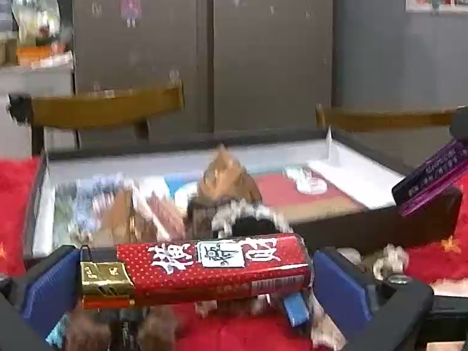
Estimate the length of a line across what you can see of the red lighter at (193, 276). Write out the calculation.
Actual span ~ 2.1 cm
Edges: (191, 241), (196, 303)
Span in the image = sqrt((196 - 191)**2 + (303 - 241)**2) = 62 px
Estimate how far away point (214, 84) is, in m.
1.529
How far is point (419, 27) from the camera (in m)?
1.268
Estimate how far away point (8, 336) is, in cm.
7.3
